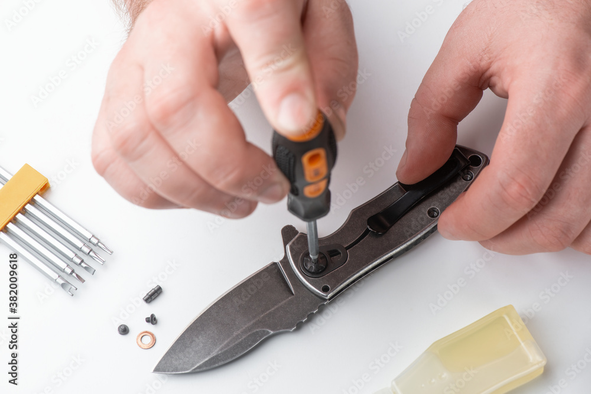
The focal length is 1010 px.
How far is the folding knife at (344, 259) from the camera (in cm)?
50.7
